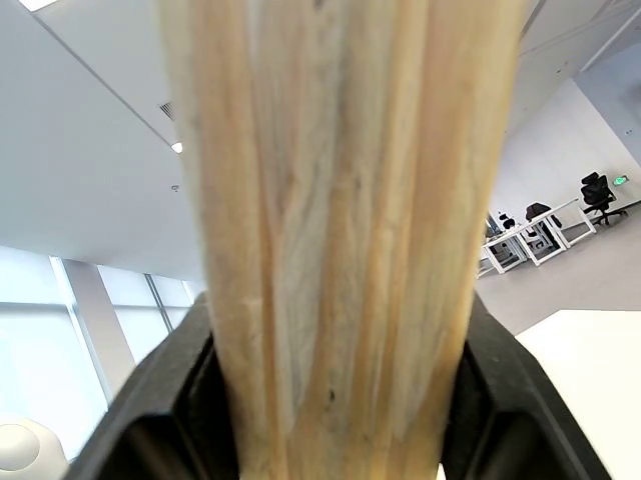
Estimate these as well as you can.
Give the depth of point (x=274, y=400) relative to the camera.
61 millimeters
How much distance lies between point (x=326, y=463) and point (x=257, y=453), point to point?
15 millimeters
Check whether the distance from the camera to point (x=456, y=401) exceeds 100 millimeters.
no
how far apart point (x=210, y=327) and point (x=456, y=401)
52 millimeters
